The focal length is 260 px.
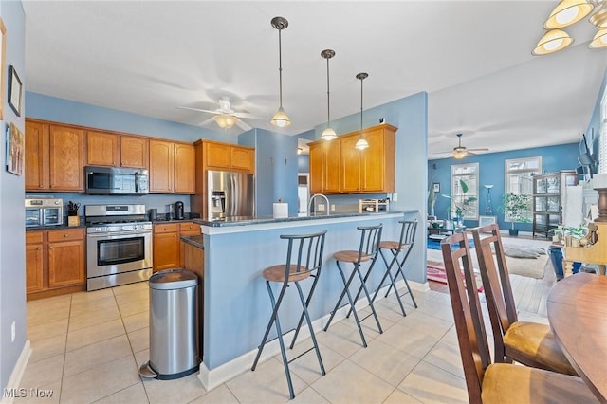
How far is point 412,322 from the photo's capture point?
2.64 metres

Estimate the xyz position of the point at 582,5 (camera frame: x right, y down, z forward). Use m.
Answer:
(1.53, -1.08, 1.41)

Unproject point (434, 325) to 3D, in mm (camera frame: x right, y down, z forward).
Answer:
(1322, 1246, 2582)

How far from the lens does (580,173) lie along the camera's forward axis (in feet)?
17.7

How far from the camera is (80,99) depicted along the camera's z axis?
3.82m

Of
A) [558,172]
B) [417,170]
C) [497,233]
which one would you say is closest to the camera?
[497,233]

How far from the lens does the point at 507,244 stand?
22.3 ft

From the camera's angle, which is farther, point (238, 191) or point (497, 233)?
point (238, 191)

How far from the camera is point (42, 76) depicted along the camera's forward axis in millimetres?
3139

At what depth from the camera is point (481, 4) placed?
200cm

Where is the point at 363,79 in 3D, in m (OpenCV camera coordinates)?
(0.76, -1.54, 3.23)

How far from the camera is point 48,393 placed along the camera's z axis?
5.57ft

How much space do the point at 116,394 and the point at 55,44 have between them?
3.14m

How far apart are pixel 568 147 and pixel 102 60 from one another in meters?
11.0

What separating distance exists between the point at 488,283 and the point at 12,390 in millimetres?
2948

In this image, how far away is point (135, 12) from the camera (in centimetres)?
210

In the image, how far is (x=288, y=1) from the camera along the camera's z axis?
1985 millimetres

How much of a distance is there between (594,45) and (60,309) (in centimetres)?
543

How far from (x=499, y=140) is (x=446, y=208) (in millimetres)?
3530

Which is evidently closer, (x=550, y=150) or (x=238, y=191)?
(x=238, y=191)

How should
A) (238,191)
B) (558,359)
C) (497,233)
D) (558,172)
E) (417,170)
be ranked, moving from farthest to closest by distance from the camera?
(558,172) > (238,191) > (417,170) > (497,233) > (558,359)

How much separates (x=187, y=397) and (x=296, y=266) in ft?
3.59
